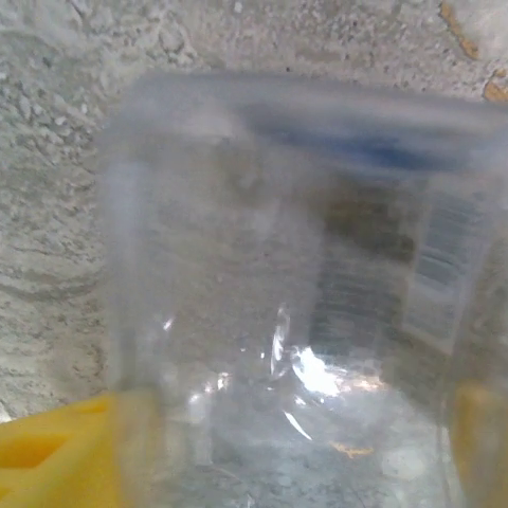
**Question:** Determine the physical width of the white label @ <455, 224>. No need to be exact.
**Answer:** 12 mm

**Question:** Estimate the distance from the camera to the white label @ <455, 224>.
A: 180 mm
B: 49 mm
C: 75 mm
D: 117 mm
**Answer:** C

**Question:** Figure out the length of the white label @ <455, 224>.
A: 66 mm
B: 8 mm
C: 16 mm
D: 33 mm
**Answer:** D

